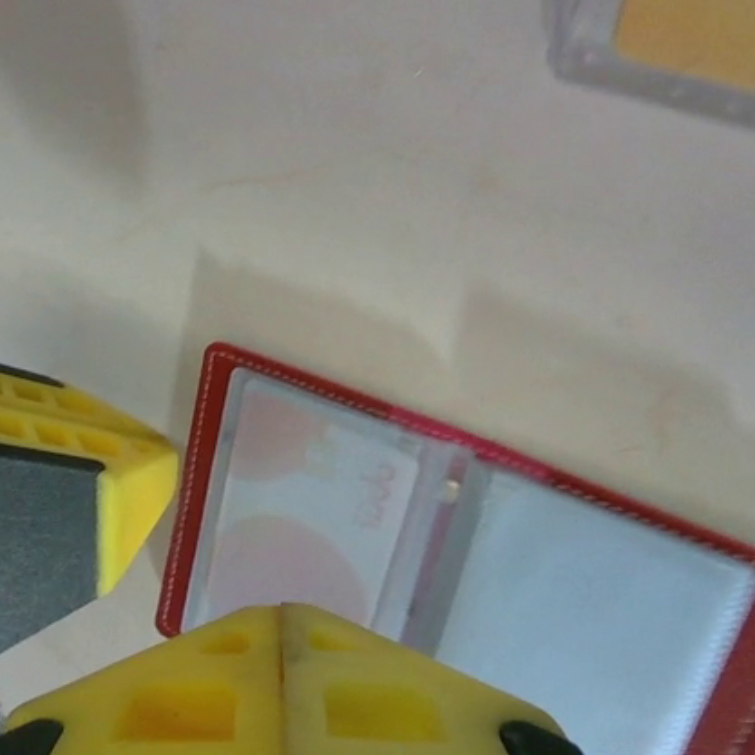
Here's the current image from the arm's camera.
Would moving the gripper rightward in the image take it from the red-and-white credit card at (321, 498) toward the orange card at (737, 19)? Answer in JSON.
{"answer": "yes"}
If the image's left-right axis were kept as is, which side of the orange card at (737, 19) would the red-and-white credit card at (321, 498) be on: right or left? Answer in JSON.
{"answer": "left"}
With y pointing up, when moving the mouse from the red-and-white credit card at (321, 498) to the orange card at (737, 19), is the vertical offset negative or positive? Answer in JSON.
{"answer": "positive"}
